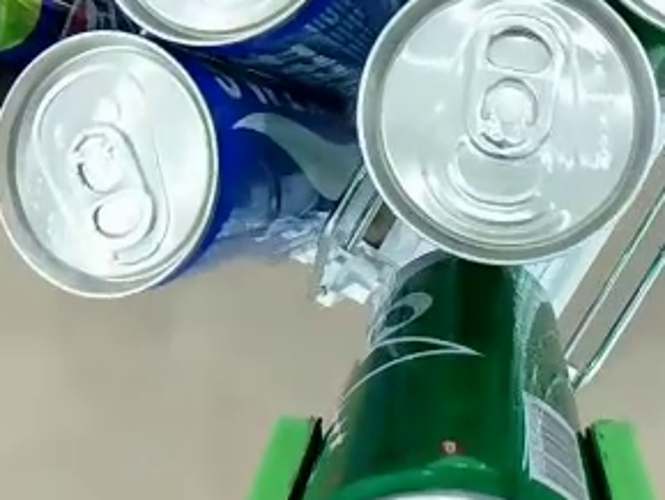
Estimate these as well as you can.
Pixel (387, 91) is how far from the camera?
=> The camera is 14.2 cm from pixel (387, 91).
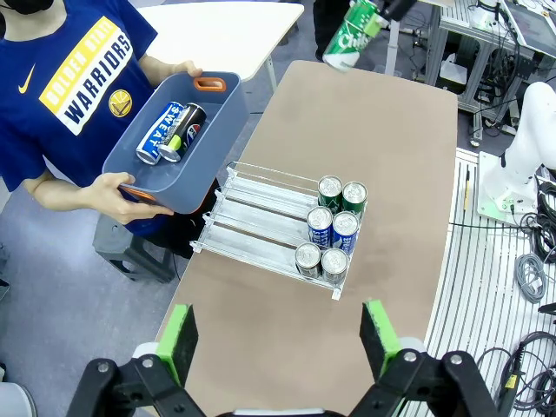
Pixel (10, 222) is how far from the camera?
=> The camera is 211.8 cm from pixel (10, 222).
